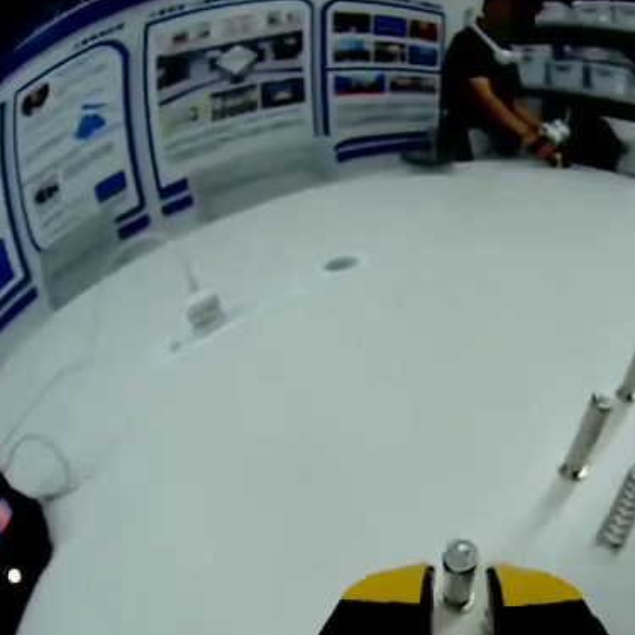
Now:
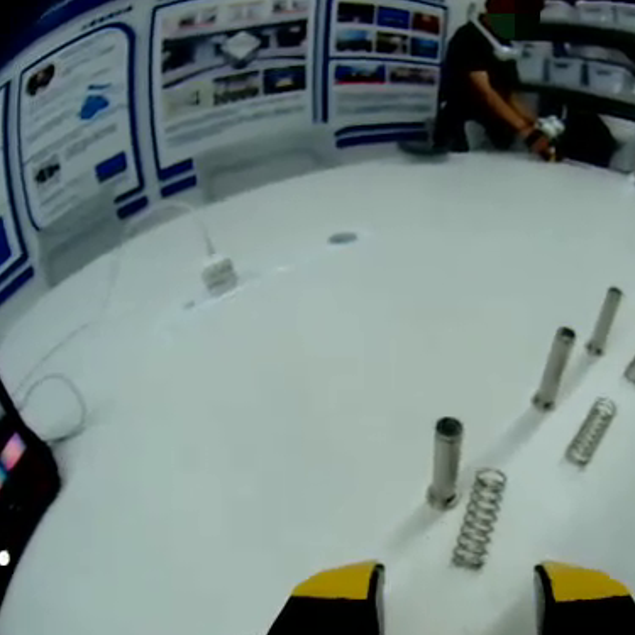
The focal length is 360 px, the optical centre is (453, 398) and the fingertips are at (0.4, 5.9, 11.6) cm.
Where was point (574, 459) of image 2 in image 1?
[610, 542]
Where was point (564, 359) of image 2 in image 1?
[599, 428]
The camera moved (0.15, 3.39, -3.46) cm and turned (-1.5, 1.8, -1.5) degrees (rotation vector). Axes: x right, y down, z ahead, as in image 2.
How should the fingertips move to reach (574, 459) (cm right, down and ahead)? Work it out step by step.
Match in image 1: (610, 542)
Lens distortion: too large to triangulate
Depth ~ 20.2 cm
Right of the camera ~ 7.2 cm
Down from the camera ~ 3.6 cm
From the fingertips = (right, down, depth) - fingertips = (7.2, 3.6, 20.2) - (0.4, 5.9, 11.6) = (6.8, -2.3, 8.6) cm
Between the fingers? no
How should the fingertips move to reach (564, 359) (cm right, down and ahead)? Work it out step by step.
Match in image 1: (599, 428)
Lens distortion: small
Without the rotation = (599, 428) rotated by (1.5, -1.8, 1.5) degrees = (585, 422)
Parallax in y = 422 - 359 = 63 px
Pixels from centre = 422 - 398 = 24 px
Depth = (focal length * move down - pixels from centre * move ahead) / parallax = (360 * 3.39 - 24 * (-3.46)) / 63 = (1220.4 - (-83.04)) / 63 = 1303.44 / 63 = 20.7 cm
Right of the camera ~ 6.6 cm
Down from the camera ~ -2.3 cm
From the fingertips = (right, down, depth) - fingertips = (6.6, -2.3, 20.7) - (0.4, 5.9, 11.6) = (6.2, -8.2, 9.1) cm
Between the fingers? no
